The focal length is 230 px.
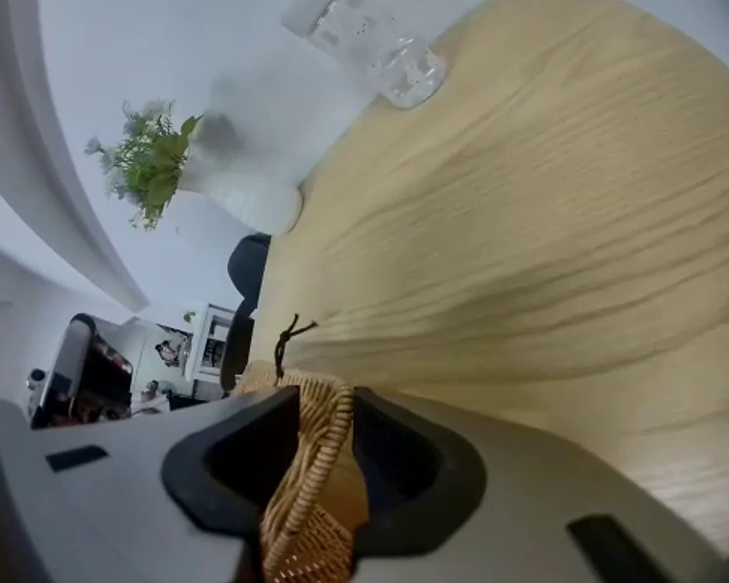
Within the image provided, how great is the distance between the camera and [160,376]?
202.1 cm

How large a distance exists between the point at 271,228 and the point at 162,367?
9.937 ft

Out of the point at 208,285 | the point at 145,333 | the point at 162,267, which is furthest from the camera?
the point at 145,333

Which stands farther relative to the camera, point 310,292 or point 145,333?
point 145,333

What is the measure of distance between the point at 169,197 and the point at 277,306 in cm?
24.3

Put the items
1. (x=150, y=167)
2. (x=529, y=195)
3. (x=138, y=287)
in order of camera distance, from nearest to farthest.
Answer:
1. (x=529, y=195)
2. (x=150, y=167)
3. (x=138, y=287)

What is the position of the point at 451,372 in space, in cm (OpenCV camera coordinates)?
(4.7, 4.3, 11.8)

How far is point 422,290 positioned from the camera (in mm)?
145

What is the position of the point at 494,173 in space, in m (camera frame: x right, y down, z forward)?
(0.080, -0.069, 0.120)

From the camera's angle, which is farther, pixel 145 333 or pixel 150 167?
pixel 145 333

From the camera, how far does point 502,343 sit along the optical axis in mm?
102

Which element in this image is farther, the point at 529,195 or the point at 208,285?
the point at 208,285

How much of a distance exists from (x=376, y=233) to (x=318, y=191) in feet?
0.61

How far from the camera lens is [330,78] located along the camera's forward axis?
22.7 centimetres

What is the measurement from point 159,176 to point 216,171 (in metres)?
0.09

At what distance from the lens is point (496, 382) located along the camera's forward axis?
0.326 feet

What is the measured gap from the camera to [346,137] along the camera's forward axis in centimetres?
29.1

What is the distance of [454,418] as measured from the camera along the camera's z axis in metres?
0.12

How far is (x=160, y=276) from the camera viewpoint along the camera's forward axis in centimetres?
97.2

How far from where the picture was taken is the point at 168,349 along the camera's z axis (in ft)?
6.94

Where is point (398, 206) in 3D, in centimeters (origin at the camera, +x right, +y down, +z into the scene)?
(2.9, -6.9, 17.9)

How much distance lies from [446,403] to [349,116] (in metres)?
0.36

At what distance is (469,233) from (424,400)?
0.10 metres
